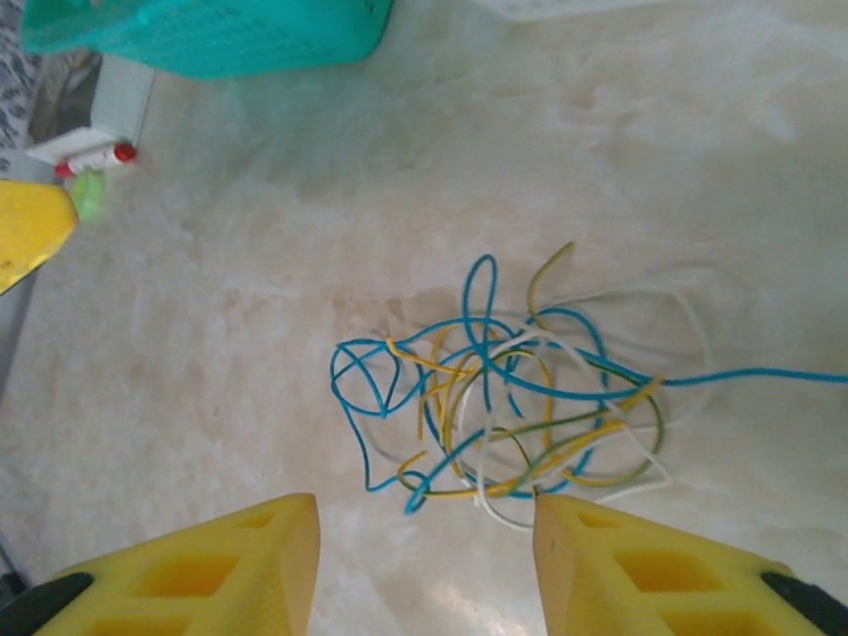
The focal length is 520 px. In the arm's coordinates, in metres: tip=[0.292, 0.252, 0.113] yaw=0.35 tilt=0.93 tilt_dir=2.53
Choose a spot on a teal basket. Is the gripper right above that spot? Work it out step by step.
Teal basket: pixel (192, 39)
Going straight down, the gripper lands at: (610, 493)
Gap right in the picture: about -0.171 m
Gap up in the picture: about 0.226 m
Picture right, in the arm's axes = (cos(yaw), sin(yaw)) = (cos(0.35), sin(0.35)) = (0.939, 0.343)
Picture up, in the arm's axes = (-sin(yaw), cos(yaw)) = (-0.343, 0.939)
Move = gap right * picture right + gap up * picture up = -0.171 * (0.939, 0.343) + 0.226 * (-0.343, 0.939) = (-0.238, 0.154) m
New position = tip + move = (0.292, 0.252) + (-0.238, 0.154) = (0.054, 0.406) m
Distance to move = sqrt((-0.238)^2 + 0.154^2) = 0.283 m
Lined up (within 0.02 m)? 0.283 >= 0.02, so no
